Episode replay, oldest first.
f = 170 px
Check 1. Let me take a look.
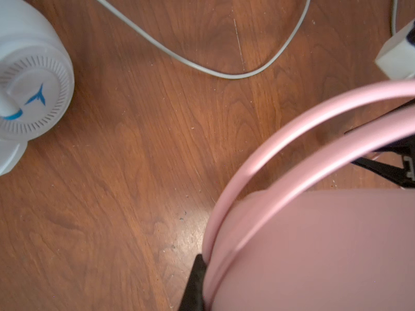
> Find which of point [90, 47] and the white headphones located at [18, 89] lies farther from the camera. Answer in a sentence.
The farther one is point [90, 47].
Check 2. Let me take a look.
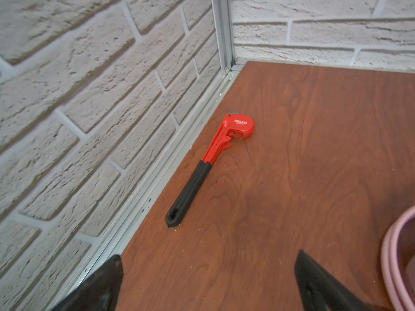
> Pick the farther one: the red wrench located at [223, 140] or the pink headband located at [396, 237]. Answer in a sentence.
The red wrench is further.
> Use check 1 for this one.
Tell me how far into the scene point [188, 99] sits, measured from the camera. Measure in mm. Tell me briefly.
Somewhere near 201 millimeters.
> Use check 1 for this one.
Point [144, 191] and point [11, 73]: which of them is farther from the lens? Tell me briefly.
Point [144, 191], I'd say.
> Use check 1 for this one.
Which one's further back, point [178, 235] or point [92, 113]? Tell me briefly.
Farther: point [178, 235]
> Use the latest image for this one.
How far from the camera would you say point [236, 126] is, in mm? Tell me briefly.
Close to 315 millimeters.
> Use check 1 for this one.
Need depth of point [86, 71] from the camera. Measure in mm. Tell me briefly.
Close to 179 millimeters.
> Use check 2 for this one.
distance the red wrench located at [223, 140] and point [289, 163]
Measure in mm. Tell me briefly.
111 millimeters
